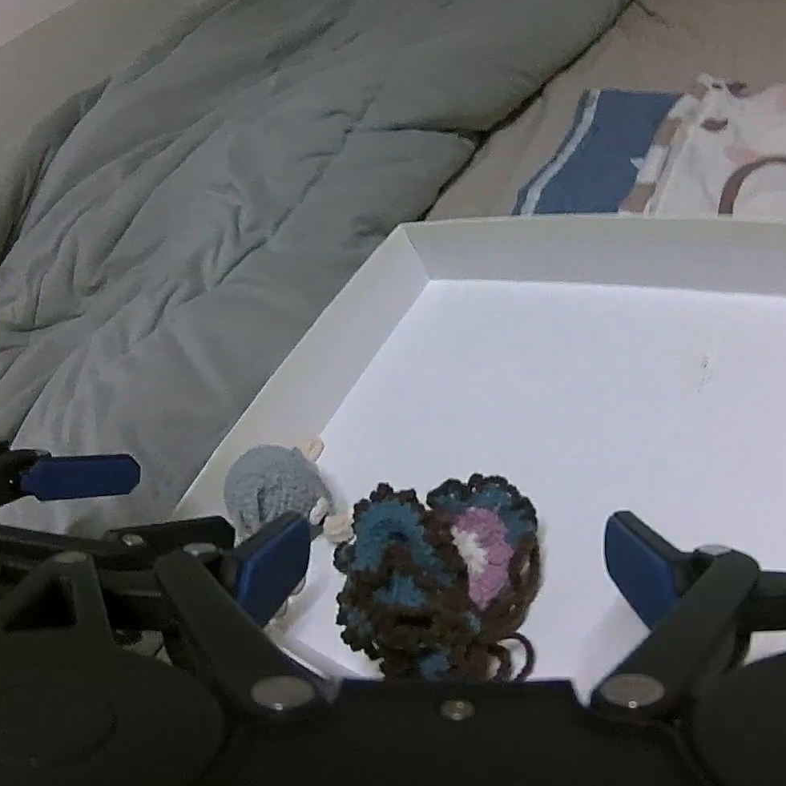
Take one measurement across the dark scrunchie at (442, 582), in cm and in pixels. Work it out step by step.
Actual size ≈ 7.7 cm
Edge pixels: (347, 577), (540, 577)
Size in pixels = 540 − 347 = 193 px
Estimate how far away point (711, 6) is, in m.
0.648
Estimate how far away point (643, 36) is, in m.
0.647
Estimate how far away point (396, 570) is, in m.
0.216
